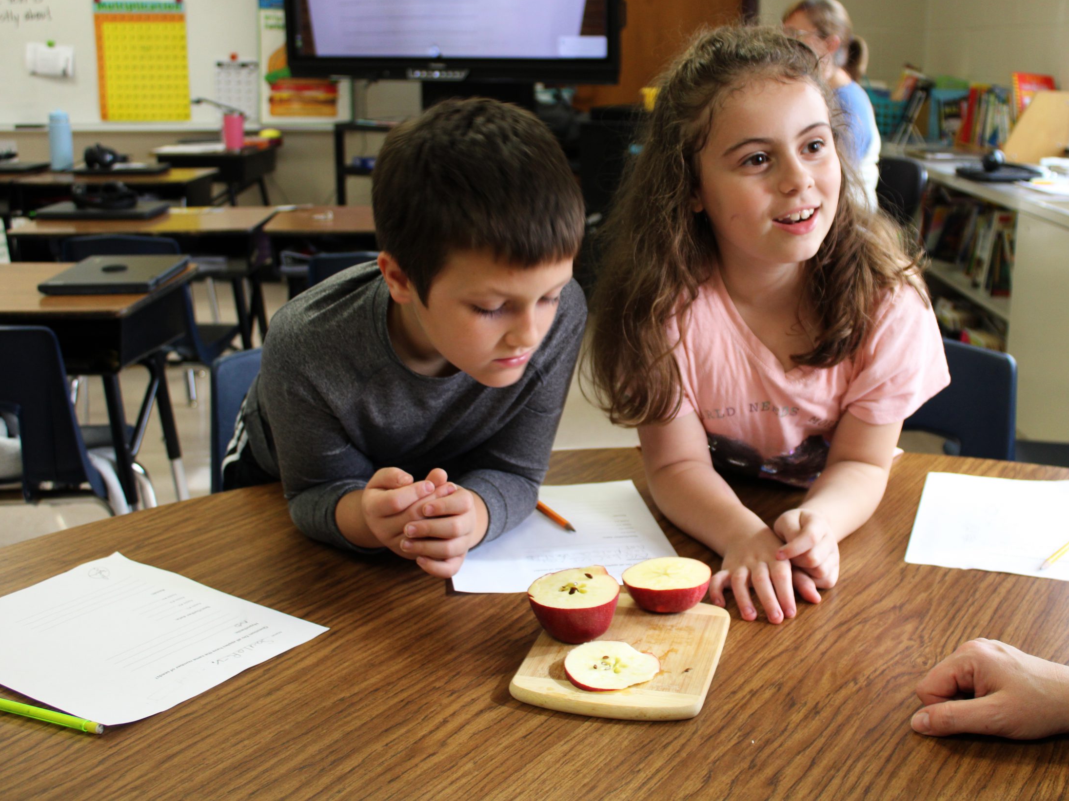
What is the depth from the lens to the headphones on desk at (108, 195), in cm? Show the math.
Opposite edges: (71, 195), (137, 195)
Physical size parallel to the image plane ≈ 22.2 cm
Apparent size = 137 - 71 = 66 px
Focal length ≈ 970 px
Depth = focal length · physical size / apparent size = 970 · 22.2 / 66 = 326.3 cm
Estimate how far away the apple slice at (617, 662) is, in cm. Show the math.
Opposite edges: (564, 665), (659, 665)
Physical size parallel to the image plane ≈ 7.6 cm
Apparent size = 659 - 564 = 95 px
Depth = focal length · physical size / apparent size = 970 · 7.6 / 95 = 77.6 cm
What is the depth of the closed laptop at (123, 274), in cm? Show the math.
Opposite edges: (38, 289), (189, 257)
Physical size parallel to the image plane ≈ 34.5 cm
Apparent size = √((189 - 38)² + (289 - 257)²) = 154 px
Depth = focal length · physical size / apparent size = 970 · 34.5 / 154 = 217.3 cm
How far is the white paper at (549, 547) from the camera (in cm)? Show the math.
Opposite edges: (452, 577), (675, 554)
Physical size parallel to the image plane ≈ 23.8 cm
Apparent size = √((675 - 452)² + (577 - 554)²) = 224 px
Depth = focal length · physical size / apparent size = 970 · 23.8 / 224 = 103.1 cm
